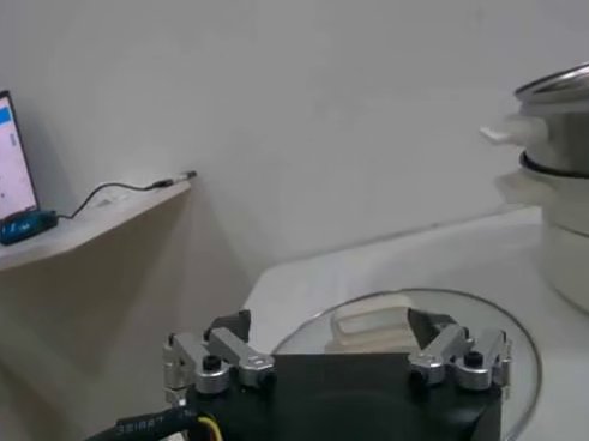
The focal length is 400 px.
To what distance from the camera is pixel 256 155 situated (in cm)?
71.7

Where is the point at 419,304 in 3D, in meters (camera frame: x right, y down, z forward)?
(0.154, 0.104, 0.480)

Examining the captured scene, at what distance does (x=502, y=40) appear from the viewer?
1.989 ft

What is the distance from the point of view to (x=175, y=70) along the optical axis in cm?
69.2

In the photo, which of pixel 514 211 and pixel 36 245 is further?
pixel 514 211

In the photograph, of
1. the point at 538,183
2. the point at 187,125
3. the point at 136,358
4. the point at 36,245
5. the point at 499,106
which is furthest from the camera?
the point at 136,358

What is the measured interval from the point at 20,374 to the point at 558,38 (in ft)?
4.21

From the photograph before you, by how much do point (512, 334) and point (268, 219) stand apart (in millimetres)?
470

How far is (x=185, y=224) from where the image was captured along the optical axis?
2.542 feet

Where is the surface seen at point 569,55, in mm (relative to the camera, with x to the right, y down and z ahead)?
(425, -255, 598)

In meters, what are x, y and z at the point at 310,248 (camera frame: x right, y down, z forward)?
(0.030, 0.054, 0.758)

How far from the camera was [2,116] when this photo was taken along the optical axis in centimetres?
73.1

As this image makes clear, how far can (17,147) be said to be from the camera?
73.1cm

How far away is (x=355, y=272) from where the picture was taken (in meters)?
0.64

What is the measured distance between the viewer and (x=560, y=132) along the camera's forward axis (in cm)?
31.8

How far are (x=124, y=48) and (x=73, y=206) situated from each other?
0.32m

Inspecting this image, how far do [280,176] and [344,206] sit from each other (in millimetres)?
130

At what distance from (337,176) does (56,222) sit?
17.81 inches

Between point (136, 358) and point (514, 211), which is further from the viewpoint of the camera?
point (136, 358)

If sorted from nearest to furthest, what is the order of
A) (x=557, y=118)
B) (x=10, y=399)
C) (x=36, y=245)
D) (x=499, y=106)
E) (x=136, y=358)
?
(x=557, y=118) < (x=36, y=245) < (x=499, y=106) < (x=136, y=358) < (x=10, y=399)

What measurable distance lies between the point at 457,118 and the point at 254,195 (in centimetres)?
37.7

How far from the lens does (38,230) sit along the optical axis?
0.55 metres

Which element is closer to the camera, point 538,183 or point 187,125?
point 538,183
